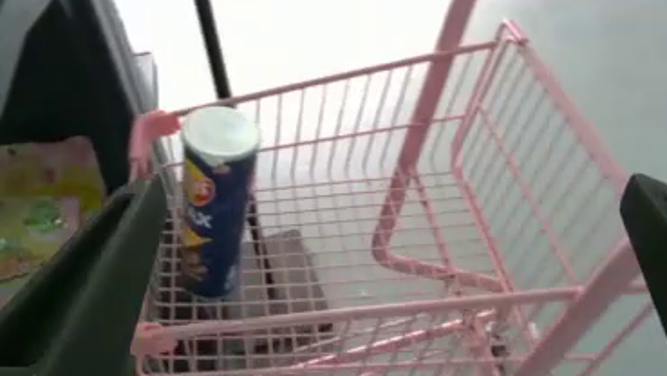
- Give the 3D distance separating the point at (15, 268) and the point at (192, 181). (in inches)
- 10.5 in
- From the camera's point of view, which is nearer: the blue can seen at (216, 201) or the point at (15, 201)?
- The blue can seen at (216, 201)
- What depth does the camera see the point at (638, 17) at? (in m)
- 2.336 m
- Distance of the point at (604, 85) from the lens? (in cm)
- 202.7 cm
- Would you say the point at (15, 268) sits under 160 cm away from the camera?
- Yes
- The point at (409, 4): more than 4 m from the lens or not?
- No
